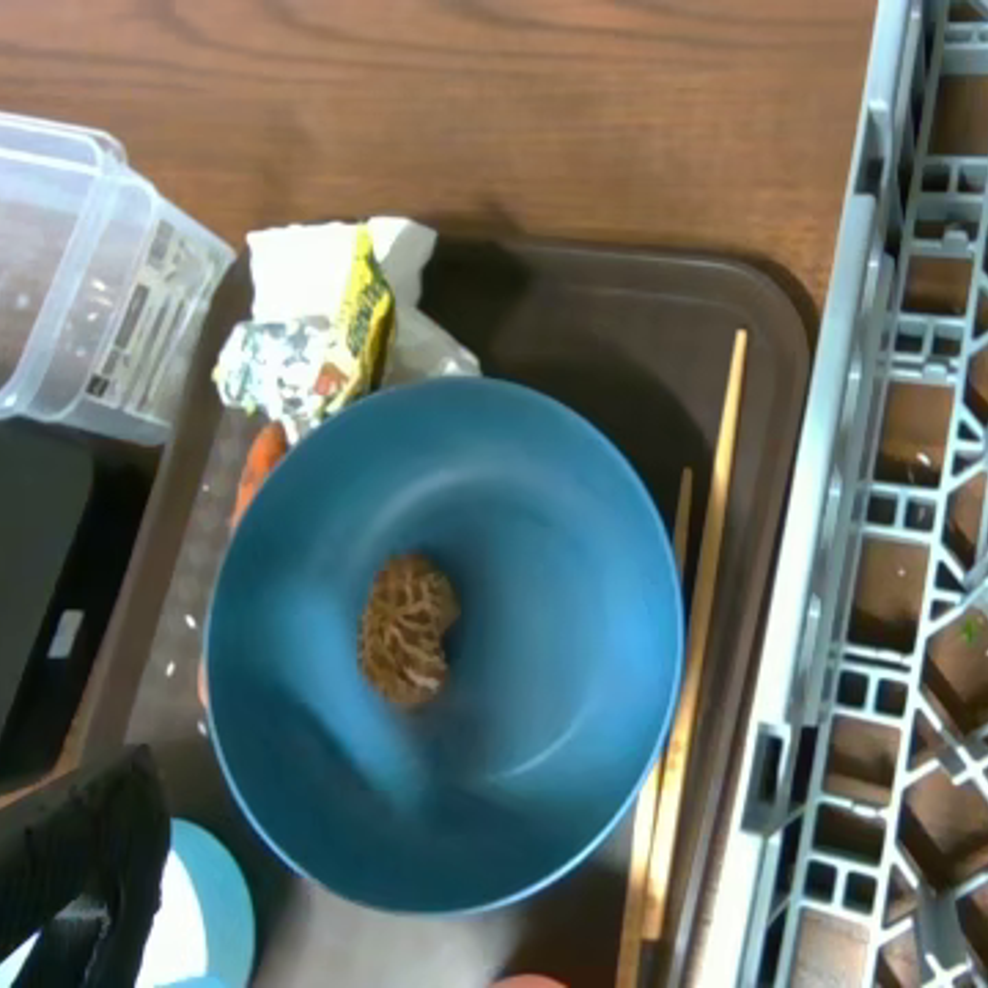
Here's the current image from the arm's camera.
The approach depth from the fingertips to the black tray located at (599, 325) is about 12in.
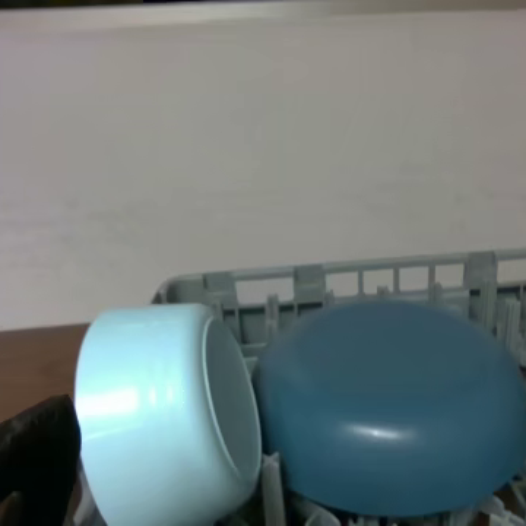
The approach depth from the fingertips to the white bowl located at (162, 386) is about 3in.
